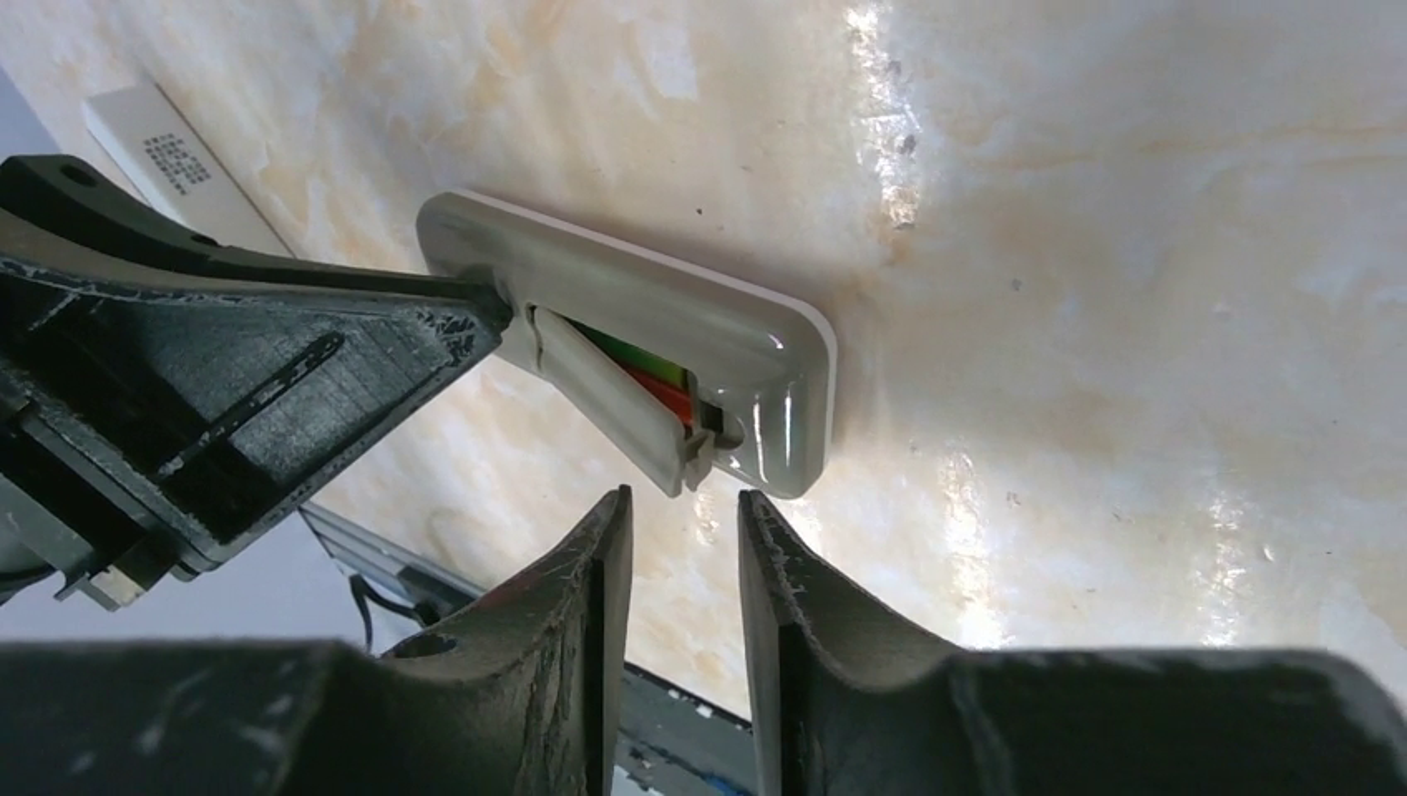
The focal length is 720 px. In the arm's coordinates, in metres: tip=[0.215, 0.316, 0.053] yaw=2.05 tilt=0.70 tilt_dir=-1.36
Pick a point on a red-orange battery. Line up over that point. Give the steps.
Red-orange battery: at (664, 397)
Where the gripper would land: (738, 453)
Offset right in the picture ≈ -0.021 m
Offset up in the picture ≈ 0.005 m
Picture right, in the arm's axes = (cos(yaw), sin(yaw)) = (cos(2.05), sin(2.05)) = (-0.461, 0.887)
Picture up, in the arm's axes = (-sin(yaw), cos(yaw)) = (-0.887, -0.461)
Move = offset right × picture right + offset up × picture up = -0.021 × (-0.461, 0.887) + 0.005 × (-0.887, -0.461) = (0.005, -0.021) m
Target = tip + move = (0.215, 0.316) + (0.005, -0.021) = (0.220, 0.295) m
Length of the move = √(0.005² + (-0.021)²) = 0.022 m
Already lined up (within 0.02 m)? 0.022 ≥ 0.02, so no
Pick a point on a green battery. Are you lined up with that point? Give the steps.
Green battery: at (623, 352)
Where the gripper would land: (738, 453)
Offset right in the picture ≈ -0.037 m
Offset up in the picture ≈ 0.009 m
Picture right, in the arm's axes = (cos(yaw), sin(yaw)) = (cos(2.05), sin(2.05)) = (-0.461, 0.887)
Picture up, in the arm's axes = (-sin(yaw), cos(yaw)) = (-0.887, -0.461)
Move = offset right × picture right + offset up × picture up = -0.037 × (-0.461, 0.887) + 0.009 × (-0.887, -0.461) = (0.009, -0.037) m
Target = tip + move = (0.215, 0.316) + (0.009, -0.037) = (0.224, 0.279) m
Length of the move = √(0.009² + (-0.037)²) = 0.038 m
Lined up (within 0.02 m)? 0.038 ≥ 0.02, so no
